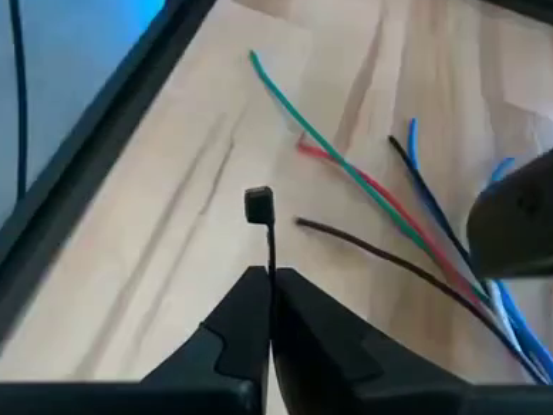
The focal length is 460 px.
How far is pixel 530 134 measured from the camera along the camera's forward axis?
0.233m

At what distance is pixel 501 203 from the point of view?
0.106 metres

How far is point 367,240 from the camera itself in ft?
0.555

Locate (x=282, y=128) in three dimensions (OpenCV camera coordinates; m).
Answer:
(0.002, -0.032, 0.189)

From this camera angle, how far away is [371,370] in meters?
0.062

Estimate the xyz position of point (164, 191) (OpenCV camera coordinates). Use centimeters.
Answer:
(-3.9, -0.6, 15.6)

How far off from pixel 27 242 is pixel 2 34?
1421 mm

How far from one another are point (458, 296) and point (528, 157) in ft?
0.306

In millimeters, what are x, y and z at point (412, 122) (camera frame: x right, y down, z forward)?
(61, -38, 214)

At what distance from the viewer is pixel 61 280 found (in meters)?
0.129

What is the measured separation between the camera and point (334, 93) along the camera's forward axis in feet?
0.691

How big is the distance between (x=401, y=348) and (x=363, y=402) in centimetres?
1.6

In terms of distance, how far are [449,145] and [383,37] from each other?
0.074m

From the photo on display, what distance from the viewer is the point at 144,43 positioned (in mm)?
194

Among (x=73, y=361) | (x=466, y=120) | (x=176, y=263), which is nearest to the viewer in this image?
(x=73, y=361)

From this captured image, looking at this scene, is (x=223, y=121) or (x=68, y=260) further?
(x=223, y=121)

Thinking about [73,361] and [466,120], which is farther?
[466,120]

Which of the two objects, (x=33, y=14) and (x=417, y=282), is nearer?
(x=417, y=282)

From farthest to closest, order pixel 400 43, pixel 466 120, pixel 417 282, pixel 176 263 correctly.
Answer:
1. pixel 400 43
2. pixel 466 120
3. pixel 417 282
4. pixel 176 263

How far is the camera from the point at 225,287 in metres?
0.143

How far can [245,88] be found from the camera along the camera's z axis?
0.642ft

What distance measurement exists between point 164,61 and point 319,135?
73 millimetres

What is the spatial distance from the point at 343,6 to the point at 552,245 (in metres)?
0.200
